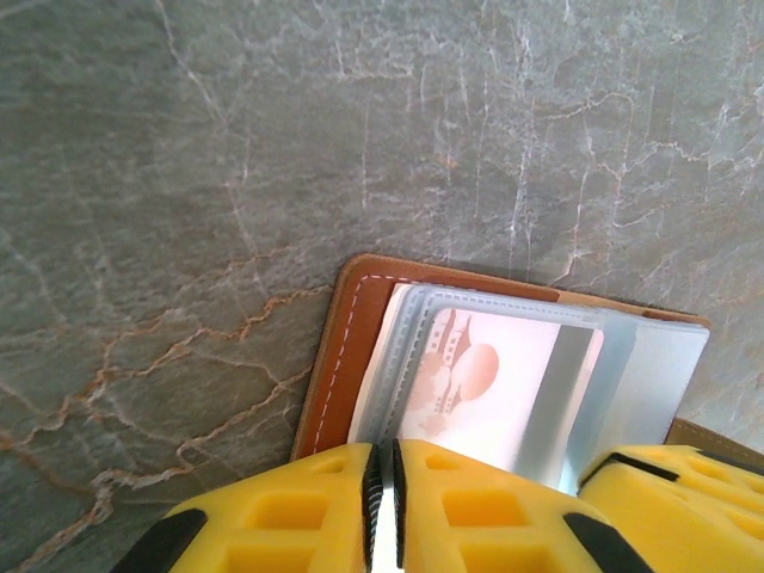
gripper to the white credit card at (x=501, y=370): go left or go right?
right

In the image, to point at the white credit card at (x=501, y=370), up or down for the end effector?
up

